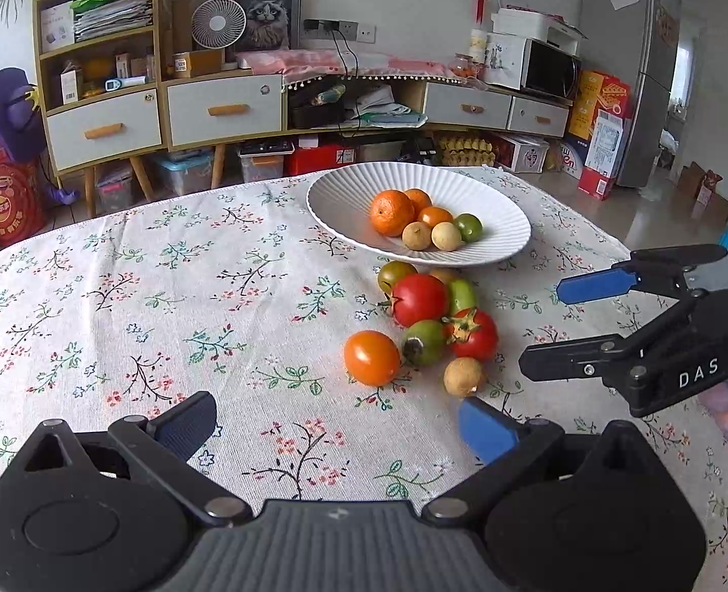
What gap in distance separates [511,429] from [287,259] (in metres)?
0.25

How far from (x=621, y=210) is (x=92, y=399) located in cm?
216.3

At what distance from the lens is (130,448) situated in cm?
7.0

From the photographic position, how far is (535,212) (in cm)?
45.9

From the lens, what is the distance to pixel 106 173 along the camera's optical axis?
98.6cm

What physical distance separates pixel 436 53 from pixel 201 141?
1.11 m

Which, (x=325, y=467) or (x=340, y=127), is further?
(x=340, y=127)

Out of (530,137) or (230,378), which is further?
(530,137)

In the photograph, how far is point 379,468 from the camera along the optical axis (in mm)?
178

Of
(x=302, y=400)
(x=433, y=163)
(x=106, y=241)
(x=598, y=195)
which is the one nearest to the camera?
(x=302, y=400)

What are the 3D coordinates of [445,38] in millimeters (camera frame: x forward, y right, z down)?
(1403, 391, -1168)

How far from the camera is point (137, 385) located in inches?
7.80

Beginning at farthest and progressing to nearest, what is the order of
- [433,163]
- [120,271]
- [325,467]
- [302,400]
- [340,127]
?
[433,163], [340,127], [120,271], [302,400], [325,467]

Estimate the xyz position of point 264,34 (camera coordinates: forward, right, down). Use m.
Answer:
(1.113, -0.344, -0.964)

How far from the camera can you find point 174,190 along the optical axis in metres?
1.14

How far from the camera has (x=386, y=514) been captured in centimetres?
5.8

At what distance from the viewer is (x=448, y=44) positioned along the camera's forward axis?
1425 millimetres

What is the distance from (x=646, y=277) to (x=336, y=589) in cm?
24.0

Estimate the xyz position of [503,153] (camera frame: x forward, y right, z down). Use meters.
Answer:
(1.661, 0.681, -0.689)

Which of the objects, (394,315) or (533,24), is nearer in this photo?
(394,315)

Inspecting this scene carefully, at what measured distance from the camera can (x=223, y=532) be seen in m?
0.05

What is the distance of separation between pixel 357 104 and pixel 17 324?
1.27 meters

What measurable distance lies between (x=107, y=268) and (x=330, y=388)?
236 mm
